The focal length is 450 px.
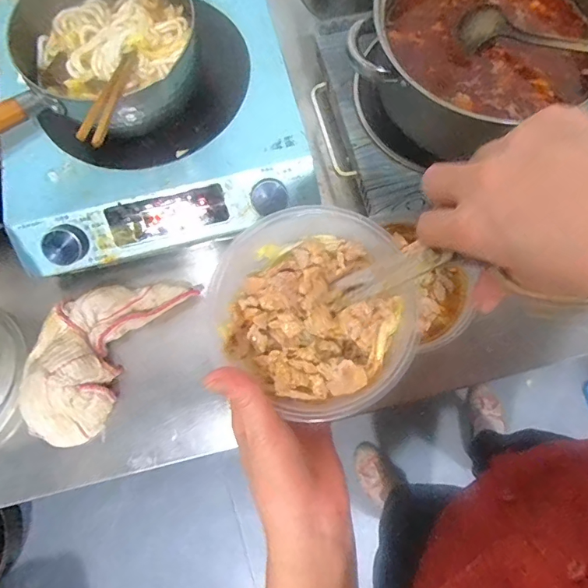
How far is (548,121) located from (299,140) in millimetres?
329

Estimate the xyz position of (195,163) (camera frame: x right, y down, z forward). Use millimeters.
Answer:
(-105, -140, 491)

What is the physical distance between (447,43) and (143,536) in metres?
1.359

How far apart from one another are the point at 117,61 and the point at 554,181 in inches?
18.18

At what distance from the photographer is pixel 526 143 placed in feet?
0.649

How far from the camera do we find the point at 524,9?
0.459 metres

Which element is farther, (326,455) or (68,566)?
(68,566)

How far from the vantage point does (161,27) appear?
485mm

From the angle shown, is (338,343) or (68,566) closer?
(338,343)

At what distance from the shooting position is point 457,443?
116.8 cm

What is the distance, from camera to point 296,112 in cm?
50.1

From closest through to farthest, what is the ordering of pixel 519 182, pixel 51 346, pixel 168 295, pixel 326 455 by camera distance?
pixel 519 182, pixel 326 455, pixel 51 346, pixel 168 295

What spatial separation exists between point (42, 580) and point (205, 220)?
4.047ft

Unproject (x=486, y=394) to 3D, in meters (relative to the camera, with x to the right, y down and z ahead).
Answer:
(0.505, 0.263, 1.178)

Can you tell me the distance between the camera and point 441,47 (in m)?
0.443

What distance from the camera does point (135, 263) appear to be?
515mm

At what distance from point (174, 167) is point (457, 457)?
1.031 meters

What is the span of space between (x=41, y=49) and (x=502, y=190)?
1.643ft

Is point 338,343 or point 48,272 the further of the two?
point 48,272

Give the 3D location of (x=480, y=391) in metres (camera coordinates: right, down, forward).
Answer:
(0.490, 0.255, 1.177)

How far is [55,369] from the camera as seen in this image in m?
0.454

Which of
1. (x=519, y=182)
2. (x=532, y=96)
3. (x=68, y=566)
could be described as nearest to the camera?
(x=519, y=182)

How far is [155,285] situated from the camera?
0.519m
